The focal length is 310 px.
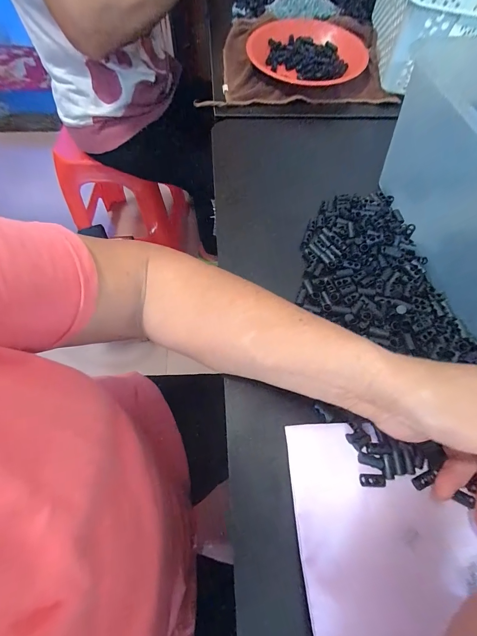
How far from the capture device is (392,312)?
0.299 metres

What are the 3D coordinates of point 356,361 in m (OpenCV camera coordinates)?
(0.080, 0.030, 0.206)

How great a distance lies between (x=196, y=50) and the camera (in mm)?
841

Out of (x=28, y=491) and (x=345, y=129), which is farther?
(x=345, y=129)

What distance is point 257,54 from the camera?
546mm

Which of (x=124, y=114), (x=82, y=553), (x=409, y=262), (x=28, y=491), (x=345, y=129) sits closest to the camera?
(x=28, y=491)

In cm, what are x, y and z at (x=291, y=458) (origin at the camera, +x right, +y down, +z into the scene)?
(4.3, 11.5, 25.0)

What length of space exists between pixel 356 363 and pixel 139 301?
180 millimetres

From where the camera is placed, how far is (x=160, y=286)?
0.250 meters

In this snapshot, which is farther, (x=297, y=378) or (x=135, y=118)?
(x=135, y=118)

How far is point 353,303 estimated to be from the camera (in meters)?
0.306

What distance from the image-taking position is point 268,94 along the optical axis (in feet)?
1.603

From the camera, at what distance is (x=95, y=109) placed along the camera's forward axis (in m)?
0.700

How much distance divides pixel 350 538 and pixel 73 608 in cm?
18.7

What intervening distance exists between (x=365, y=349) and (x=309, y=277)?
0.141 metres

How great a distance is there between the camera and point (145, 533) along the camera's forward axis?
10.06 inches

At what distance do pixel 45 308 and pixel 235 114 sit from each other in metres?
0.433

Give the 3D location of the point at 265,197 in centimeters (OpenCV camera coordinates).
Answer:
(5.1, -22.8, 57.6)

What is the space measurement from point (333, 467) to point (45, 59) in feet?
3.059

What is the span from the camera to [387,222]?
0.357 m

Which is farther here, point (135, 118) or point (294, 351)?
point (135, 118)

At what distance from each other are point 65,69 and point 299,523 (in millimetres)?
926

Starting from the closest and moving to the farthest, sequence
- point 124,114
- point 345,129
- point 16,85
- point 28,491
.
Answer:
point 28,491, point 345,129, point 124,114, point 16,85
